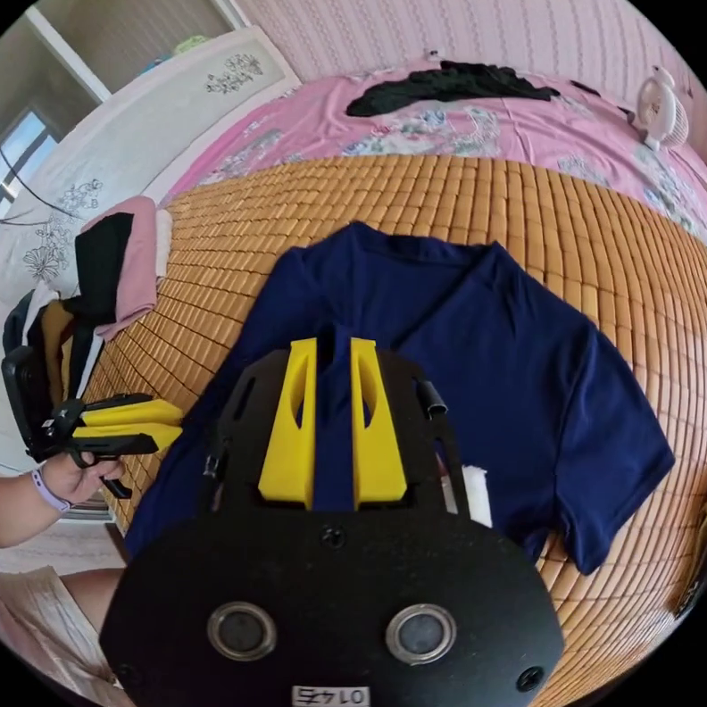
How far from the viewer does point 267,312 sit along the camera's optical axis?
0.993 feet

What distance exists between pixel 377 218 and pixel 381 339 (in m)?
0.20

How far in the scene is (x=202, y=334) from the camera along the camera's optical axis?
1.152 ft

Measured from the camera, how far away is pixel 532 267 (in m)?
0.24

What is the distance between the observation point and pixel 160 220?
0.50m

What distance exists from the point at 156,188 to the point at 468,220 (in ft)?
3.67

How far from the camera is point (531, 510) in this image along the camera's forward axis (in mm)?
164

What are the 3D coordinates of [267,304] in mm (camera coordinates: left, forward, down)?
(110, 305, -62)

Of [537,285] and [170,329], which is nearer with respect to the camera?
[537,285]

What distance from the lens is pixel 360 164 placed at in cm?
40.6

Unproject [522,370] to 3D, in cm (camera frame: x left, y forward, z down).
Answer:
(-16.2, 21.0, 1.7)

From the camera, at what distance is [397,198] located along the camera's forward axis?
34.2 centimetres

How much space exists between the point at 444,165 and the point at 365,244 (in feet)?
0.76

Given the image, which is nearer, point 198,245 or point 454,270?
point 454,270

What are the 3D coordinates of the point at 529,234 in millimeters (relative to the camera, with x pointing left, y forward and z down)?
(-228, 254, -147)

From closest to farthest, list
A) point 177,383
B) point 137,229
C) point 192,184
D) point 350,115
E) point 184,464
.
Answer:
point 184,464
point 177,383
point 137,229
point 350,115
point 192,184

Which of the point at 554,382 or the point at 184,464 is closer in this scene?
the point at 554,382

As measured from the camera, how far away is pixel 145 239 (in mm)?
435

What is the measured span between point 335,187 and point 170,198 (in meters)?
0.82

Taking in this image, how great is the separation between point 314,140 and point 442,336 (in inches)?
24.73

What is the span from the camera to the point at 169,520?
238mm

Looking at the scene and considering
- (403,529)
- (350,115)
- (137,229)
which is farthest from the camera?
(350,115)

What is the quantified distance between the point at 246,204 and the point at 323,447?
524 millimetres
